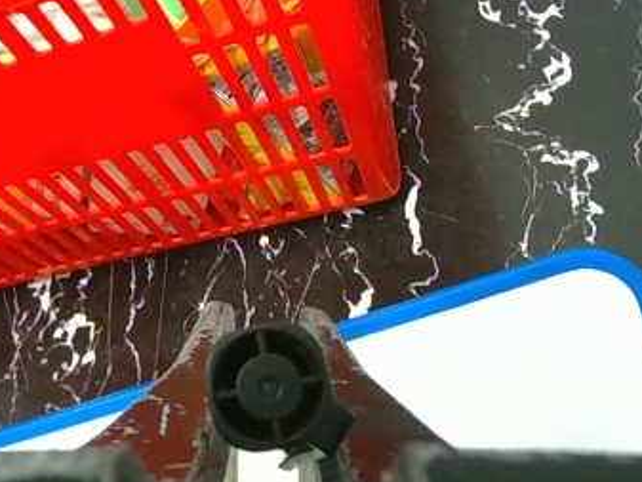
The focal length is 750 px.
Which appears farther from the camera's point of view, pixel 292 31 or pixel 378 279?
pixel 378 279

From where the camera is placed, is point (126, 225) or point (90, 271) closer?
point (126, 225)

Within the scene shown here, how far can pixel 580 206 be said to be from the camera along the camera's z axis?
0.405 m

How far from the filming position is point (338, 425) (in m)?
0.087

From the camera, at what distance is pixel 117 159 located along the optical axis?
0.380 meters

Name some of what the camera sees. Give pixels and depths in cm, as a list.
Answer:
- black marker [273,389]: 8.7 cm

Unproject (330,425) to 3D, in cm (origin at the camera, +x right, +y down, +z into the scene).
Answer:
(0.1, 2.1, 8.6)

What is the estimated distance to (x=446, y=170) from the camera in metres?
0.446

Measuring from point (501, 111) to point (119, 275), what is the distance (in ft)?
0.865

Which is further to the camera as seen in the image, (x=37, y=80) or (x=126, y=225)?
(x=126, y=225)

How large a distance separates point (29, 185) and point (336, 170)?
6.54 inches

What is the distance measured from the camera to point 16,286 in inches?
20.10

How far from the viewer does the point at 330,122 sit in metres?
0.391

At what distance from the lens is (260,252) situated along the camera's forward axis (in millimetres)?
458

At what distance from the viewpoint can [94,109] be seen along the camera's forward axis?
34.5cm

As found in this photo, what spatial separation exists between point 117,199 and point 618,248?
26.7 cm

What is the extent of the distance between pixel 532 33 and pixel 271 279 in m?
0.230

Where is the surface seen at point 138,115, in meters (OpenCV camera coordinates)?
(-0.087, -0.060, 0.352)
